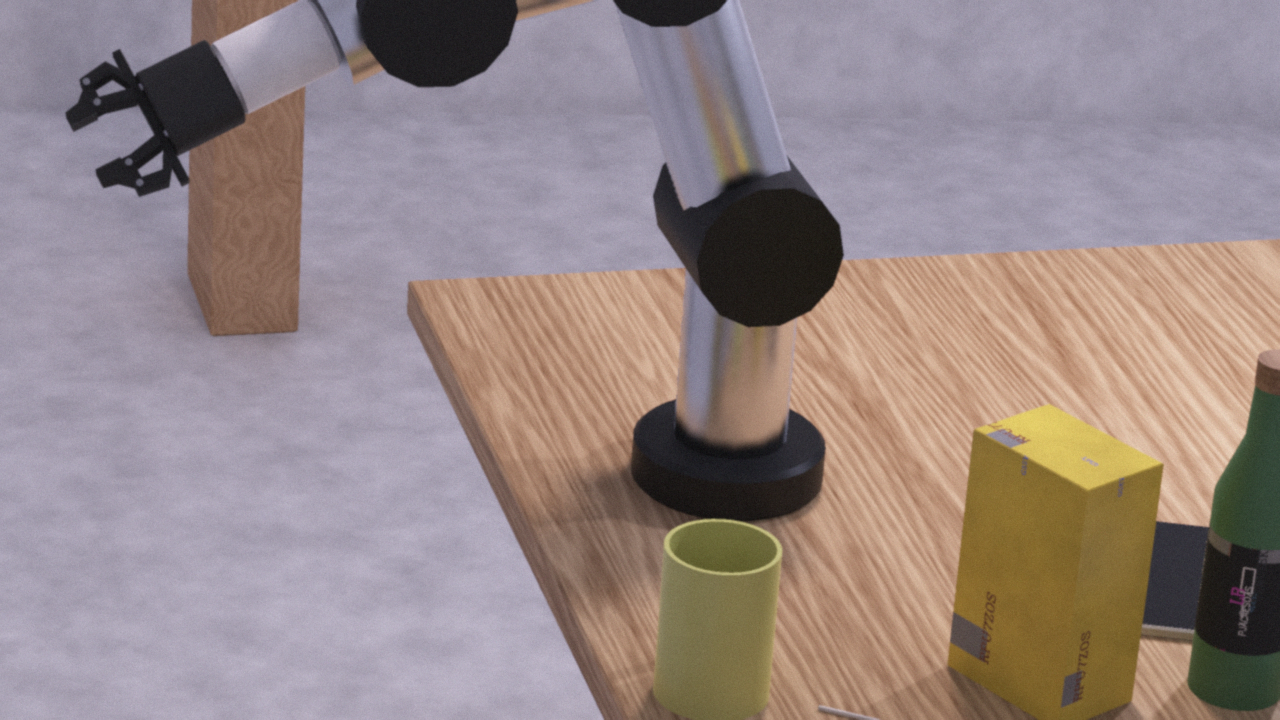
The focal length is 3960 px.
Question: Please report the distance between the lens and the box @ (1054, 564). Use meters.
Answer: 2.42 meters

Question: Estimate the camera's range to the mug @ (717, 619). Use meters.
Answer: 2.41 meters

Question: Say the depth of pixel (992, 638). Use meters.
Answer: 2.48 meters

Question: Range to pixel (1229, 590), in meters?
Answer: 2.46 meters

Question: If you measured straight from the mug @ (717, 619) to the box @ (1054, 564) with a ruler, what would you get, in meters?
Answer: 0.21 meters

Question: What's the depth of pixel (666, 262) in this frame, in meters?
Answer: 4.78 meters

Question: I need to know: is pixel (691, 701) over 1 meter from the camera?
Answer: yes

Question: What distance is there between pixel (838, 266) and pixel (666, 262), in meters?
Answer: 2.15 meters

